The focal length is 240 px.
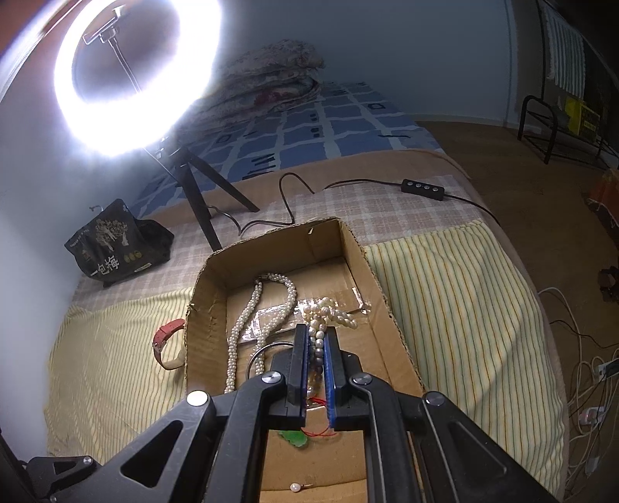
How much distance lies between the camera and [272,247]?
0.857 feet

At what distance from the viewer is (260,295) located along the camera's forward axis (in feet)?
0.895

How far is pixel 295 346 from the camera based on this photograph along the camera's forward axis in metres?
0.100

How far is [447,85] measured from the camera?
1.017 metres

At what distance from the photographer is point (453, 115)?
3.893 ft

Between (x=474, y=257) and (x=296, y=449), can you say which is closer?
(x=296, y=449)

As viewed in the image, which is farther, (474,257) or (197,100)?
(197,100)

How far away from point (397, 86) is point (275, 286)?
1533mm

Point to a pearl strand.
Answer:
[329, 313]

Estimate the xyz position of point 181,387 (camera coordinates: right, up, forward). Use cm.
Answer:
(-15.6, -14.2, 22.8)

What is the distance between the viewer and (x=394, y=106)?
2.198ft

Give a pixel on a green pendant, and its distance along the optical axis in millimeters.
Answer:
[296, 439], 168 millimeters

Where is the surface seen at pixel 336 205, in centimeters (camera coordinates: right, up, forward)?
(3.7, 9.6, 35.2)

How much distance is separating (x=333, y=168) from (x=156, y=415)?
490mm

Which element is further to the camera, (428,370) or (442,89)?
(442,89)

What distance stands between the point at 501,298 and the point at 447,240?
0.100 meters

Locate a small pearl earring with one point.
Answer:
(296, 488)

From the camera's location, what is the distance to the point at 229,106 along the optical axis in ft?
2.606

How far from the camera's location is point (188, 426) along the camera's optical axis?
0.051m

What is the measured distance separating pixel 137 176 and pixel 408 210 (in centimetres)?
96.7
